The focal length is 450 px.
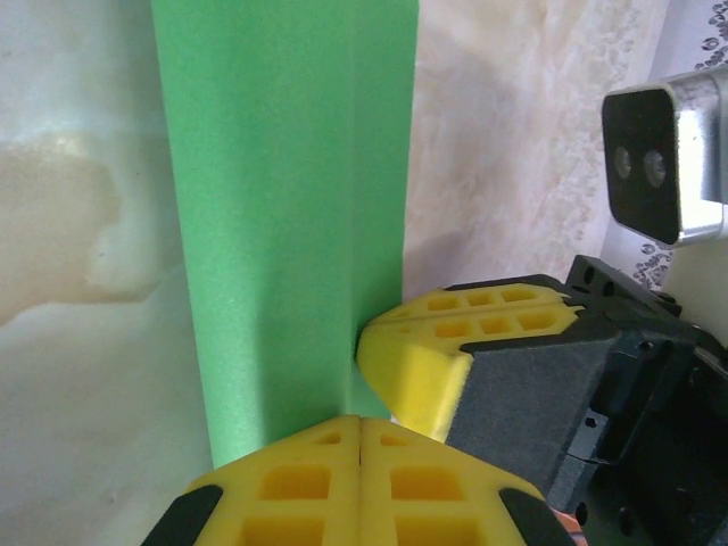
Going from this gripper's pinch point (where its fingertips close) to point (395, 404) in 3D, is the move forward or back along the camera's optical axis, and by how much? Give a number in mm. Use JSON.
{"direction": "forward", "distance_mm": 37}

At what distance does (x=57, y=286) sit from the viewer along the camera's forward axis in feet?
0.23

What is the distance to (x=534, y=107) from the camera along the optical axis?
0.22m

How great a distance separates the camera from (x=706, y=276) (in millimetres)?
127

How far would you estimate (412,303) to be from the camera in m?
0.15

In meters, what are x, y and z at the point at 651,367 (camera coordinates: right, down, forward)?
(0.078, 0.024, 0.117)

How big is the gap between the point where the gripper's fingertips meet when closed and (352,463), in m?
0.02

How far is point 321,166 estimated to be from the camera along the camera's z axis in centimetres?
7.3

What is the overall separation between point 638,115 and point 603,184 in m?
0.36

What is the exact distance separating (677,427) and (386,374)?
0.251 feet

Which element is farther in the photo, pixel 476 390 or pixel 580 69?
pixel 580 69

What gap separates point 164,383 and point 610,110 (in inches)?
5.63

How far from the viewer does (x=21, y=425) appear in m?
0.07

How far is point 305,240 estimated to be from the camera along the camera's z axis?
7.6 centimetres

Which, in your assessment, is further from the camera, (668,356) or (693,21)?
(693,21)

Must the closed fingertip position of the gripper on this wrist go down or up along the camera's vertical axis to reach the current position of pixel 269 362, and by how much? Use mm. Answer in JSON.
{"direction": "up", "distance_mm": 19}

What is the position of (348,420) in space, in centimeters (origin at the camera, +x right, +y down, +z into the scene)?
(-0.2, 2.8, 8.7)

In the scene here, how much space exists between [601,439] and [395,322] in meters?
0.07

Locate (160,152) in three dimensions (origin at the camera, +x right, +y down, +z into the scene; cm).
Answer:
(-3.4, -2.1, 7.7)

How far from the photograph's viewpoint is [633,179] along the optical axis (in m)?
0.13

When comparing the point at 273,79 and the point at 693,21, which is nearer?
the point at 273,79

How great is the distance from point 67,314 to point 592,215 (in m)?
0.45

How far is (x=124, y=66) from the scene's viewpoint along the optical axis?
6.8 centimetres

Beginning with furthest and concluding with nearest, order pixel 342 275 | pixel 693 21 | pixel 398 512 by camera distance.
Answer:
pixel 693 21 > pixel 342 275 > pixel 398 512

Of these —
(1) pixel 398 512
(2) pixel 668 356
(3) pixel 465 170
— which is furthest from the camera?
(3) pixel 465 170

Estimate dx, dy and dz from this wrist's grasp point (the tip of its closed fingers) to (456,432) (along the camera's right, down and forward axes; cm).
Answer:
(2.6, 0.8, 2.6)

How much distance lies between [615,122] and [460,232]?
0.07 m
